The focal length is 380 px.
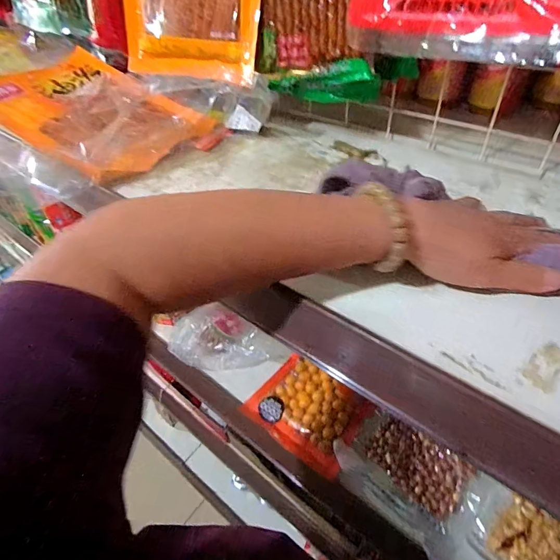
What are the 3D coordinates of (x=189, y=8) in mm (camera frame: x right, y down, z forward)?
(-104, -314, 437)

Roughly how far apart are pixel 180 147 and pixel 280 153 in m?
0.129

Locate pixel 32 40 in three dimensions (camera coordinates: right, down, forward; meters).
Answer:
(-0.426, -0.411, 0.649)

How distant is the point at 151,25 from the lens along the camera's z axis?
476 millimetres

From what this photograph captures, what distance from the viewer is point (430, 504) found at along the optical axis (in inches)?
19.01

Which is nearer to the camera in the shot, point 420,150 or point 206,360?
point 420,150

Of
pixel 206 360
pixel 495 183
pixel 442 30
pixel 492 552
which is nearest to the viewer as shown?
pixel 442 30

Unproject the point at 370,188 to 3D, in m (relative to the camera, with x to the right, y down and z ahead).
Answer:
(0.063, -0.064, 0.264)

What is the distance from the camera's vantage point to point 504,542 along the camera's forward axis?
452mm

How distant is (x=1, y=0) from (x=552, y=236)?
0.970 metres

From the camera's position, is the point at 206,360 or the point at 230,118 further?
the point at 206,360

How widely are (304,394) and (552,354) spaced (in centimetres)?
38.6

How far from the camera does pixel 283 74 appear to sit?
445mm

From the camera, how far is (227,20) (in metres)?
0.428

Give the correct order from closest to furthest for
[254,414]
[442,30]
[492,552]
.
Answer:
[442,30] < [492,552] < [254,414]

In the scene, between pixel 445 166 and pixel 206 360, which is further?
pixel 206 360

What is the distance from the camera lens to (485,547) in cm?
45.2

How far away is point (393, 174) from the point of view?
1.014ft

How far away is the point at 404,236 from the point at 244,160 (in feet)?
0.946

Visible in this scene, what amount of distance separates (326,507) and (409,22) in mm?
825

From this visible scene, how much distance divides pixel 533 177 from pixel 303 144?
0.266 metres

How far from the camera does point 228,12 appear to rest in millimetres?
424

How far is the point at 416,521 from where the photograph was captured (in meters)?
0.466
